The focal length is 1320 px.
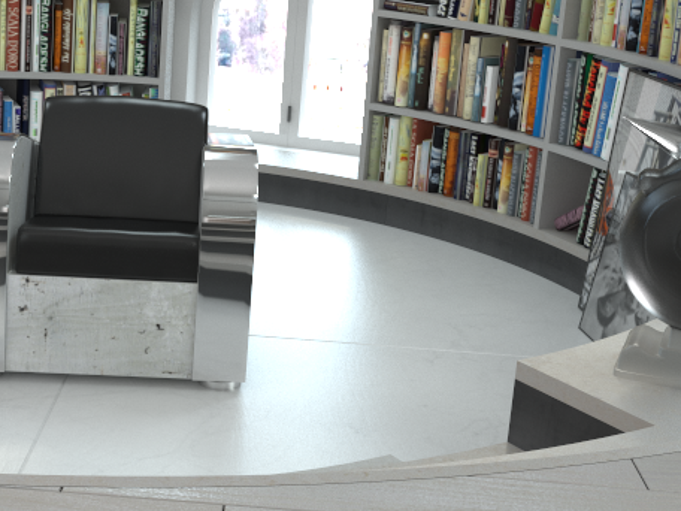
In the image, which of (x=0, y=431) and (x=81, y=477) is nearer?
(x=81, y=477)

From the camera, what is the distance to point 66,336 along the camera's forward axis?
362cm

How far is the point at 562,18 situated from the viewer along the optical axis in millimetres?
4892

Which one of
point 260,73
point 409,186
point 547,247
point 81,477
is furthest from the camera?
point 260,73

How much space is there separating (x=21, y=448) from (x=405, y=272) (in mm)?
2079

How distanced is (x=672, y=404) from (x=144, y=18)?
12.4 feet

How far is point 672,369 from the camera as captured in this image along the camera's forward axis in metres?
2.57

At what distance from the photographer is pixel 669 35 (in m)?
4.46

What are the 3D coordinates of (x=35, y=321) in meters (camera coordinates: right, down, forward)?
(-0.84, 0.18, 3.59)

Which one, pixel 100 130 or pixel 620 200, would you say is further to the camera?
pixel 620 200

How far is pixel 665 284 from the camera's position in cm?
248

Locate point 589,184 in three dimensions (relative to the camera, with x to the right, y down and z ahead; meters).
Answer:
(0.96, -0.28, 5.19)

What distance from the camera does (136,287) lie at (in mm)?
3599

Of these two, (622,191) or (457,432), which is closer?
(457,432)

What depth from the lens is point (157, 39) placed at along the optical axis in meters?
5.75

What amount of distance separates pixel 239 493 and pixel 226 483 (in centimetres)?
3

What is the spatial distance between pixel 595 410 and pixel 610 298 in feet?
6.28

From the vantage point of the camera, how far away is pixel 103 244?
3.57 metres

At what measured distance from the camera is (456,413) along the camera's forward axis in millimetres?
3727

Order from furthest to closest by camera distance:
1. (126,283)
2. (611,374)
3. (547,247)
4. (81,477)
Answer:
(547,247) → (126,283) → (611,374) → (81,477)

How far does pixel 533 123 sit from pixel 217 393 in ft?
6.54

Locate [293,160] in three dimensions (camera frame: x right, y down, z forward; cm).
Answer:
(-21, -43, 595)

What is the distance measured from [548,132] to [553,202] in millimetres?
281
